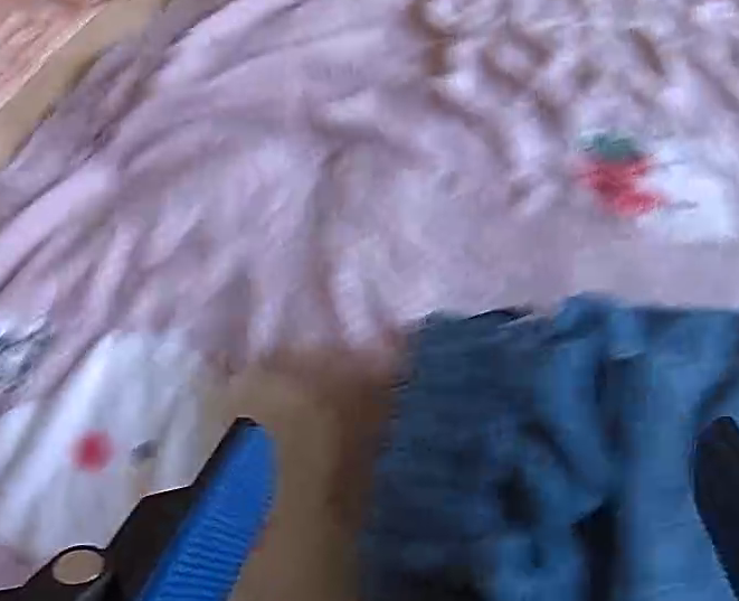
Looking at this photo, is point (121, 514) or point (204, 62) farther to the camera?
point (204, 62)

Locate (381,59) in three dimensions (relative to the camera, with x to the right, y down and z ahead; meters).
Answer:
(0.005, -0.141, 0.390)

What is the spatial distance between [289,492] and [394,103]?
220mm

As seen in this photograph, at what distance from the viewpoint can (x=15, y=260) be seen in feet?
0.90

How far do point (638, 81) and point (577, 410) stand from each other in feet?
0.97

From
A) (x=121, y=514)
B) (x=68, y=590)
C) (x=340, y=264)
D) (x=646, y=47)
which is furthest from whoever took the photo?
(x=646, y=47)

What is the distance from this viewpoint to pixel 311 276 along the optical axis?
28.1 cm

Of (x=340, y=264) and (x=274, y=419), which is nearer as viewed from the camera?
(x=274, y=419)

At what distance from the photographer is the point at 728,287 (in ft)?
0.95

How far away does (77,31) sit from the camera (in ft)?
1.40

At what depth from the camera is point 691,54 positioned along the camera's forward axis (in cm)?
44.7

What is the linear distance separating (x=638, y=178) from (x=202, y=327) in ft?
0.76

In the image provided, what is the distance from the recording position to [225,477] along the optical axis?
0.323 feet

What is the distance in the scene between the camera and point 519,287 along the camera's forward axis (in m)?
0.29

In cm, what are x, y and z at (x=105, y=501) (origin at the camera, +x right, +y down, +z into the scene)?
(-9.2, 6.9, 21.8)

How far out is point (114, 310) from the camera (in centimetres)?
26.2

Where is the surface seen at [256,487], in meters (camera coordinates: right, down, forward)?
(-0.019, 0.031, 0.110)

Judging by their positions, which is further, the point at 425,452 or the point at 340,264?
the point at 340,264

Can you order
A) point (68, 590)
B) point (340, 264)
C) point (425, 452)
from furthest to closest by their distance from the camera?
point (340, 264)
point (425, 452)
point (68, 590)

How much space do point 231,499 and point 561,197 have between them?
0.877ft

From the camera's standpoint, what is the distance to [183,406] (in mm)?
240

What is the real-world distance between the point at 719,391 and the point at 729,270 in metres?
0.10

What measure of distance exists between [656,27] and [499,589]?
46.9 cm
